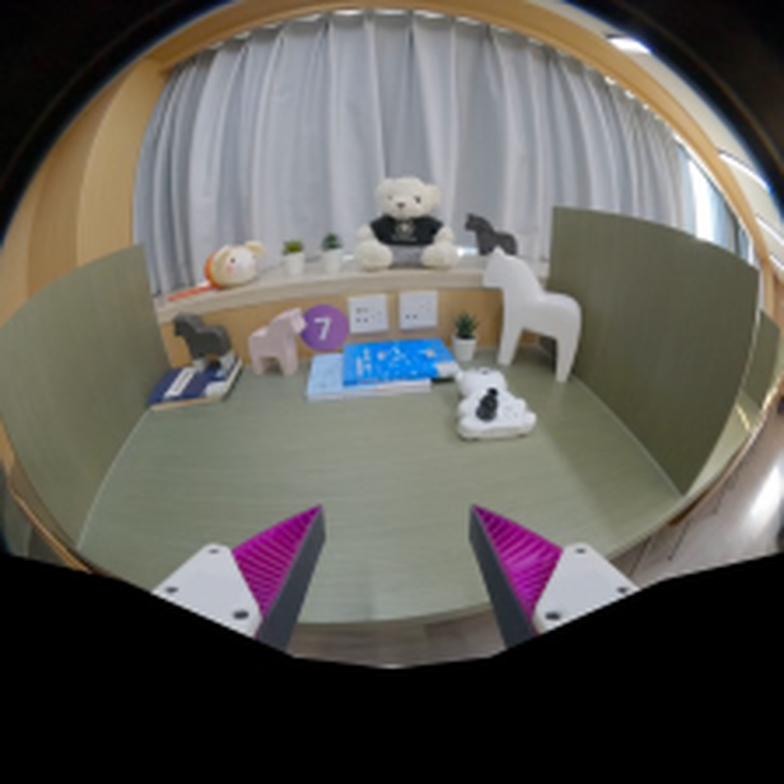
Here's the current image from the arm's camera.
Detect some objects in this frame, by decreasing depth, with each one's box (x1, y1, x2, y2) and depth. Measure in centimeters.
small potted plant: [284, 242, 304, 276], 71.3 cm
purple round sign: [301, 304, 350, 350], 69.7 cm
white wall socket: [399, 290, 438, 329], 69.6 cm
black horse figurine: [466, 214, 518, 256], 69.0 cm
white wall socket: [350, 294, 388, 332], 68.7 cm
small potted plant: [322, 234, 343, 273], 68.5 cm
small potted plant: [452, 312, 480, 360], 67.9 cm
light blue book: [304, 354, 430, 399], 66.0 cm
blue book: [343, 340, 458, 388], 65.9 cm
white orange plush toy: [168, 242, 266, 301], 64.2 cm
pink horse figurine: [248, 308, 304, 374], 62.6 cm
white plush toy: [354, 178, 458, 270], 61.0 cm
black horse figurine: [175, 315, 234, 364], 60.1 cm
blue book: [147, 360, 242, 410], 60.0 cm
white horse figurine: [483, 248, 581, 382], 58.8 cm
white plush toy: [455, 368, 536, 438], 44.8 cm

